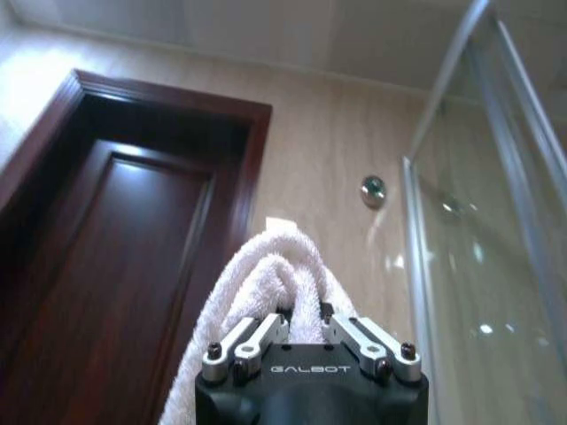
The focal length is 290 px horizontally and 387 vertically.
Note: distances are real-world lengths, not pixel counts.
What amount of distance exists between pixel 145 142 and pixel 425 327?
117.5cm

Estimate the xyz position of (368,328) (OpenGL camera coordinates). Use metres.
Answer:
(0.045, -0.045, -0.154)

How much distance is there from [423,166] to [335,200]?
0.313 metres

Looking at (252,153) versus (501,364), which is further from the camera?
(252,153)

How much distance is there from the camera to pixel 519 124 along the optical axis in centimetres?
56.6

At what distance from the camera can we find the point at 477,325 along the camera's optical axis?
64.1cm

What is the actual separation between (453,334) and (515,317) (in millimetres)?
204

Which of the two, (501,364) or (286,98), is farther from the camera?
(286,98)

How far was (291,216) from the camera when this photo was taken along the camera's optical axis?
0.972m

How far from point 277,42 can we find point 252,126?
342 mm

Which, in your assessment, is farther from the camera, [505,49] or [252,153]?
[252,153]

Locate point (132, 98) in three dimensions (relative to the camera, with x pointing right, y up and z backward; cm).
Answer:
(-63.2, 36.8, -118.5)

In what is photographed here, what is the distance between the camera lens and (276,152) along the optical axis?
3.621ft

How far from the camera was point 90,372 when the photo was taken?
2.708 ft

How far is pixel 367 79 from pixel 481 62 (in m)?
0.628

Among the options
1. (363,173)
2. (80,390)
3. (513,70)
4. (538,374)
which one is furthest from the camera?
(363,173)

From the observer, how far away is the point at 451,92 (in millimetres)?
843

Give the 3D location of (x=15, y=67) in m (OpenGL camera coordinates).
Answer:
(-1.192, 0.496, -1.270)

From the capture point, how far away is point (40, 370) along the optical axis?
0.821 metres

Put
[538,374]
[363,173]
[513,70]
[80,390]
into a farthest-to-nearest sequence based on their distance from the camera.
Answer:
1. [363,173]
2. [80,390]
3. [513,70]
4. [538,374]

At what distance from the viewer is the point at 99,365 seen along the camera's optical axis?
83.4 centimetres

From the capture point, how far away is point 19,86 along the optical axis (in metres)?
1.220

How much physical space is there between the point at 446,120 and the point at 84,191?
1286 millimetres
